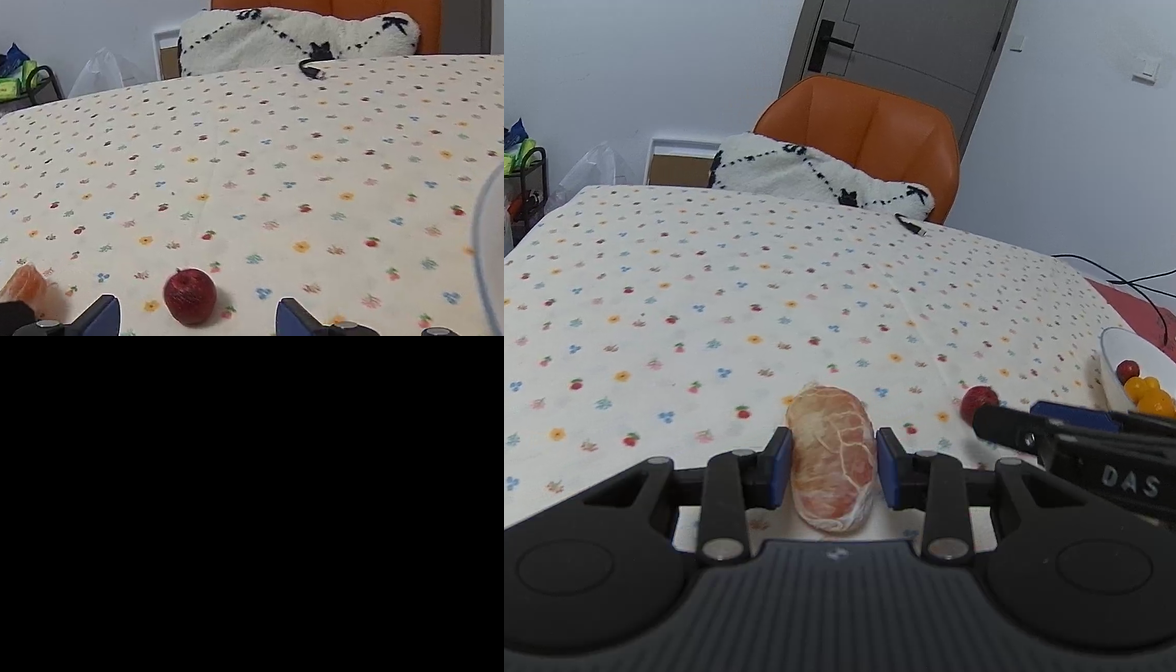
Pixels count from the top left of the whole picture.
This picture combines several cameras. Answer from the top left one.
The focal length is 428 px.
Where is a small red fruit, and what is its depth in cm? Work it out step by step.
Pixel: (190, 297)
Opposite edges: (189, 268), (189, 326)
Apparent size = 326 - 268 = 58 px
Physical size ≈ 2.6 cm
Distance from the camera = focal length × physical size / apparent size = 428 × 2.6 / 58 = 19.2 cm
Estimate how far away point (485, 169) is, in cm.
22.3
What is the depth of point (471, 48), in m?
1.37
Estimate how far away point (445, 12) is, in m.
1.32
